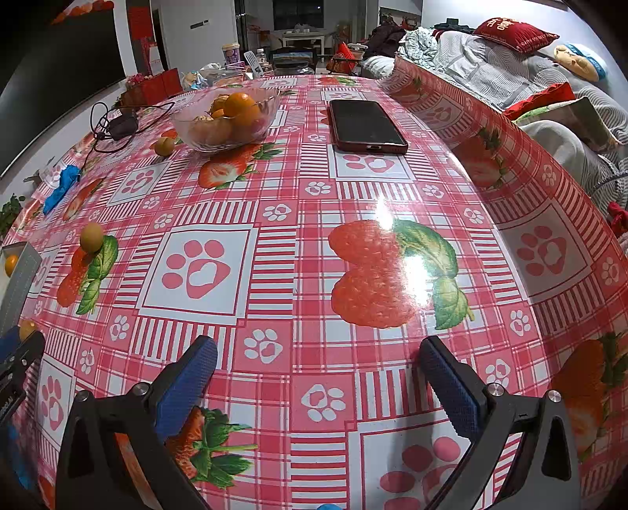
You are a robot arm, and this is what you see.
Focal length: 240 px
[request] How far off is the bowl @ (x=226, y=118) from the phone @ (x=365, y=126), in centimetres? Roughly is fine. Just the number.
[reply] 15
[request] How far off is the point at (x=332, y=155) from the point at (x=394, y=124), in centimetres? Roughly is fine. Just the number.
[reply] 11
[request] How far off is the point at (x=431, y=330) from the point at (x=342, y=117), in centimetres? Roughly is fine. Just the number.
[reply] 26
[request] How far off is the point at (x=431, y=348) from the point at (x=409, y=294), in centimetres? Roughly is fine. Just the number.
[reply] 4
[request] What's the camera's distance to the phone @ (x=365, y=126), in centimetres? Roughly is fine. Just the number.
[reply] 24
